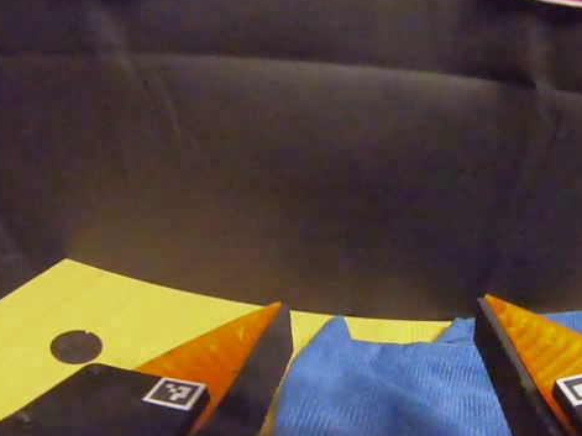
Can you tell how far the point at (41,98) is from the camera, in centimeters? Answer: 35.5 cm
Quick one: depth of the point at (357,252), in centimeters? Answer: 33.9 cm
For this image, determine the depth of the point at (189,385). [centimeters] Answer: 8.8 cm
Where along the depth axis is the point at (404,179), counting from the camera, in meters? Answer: 0.296 m
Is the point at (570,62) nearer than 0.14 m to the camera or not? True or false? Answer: false
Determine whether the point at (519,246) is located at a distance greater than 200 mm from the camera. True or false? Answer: true
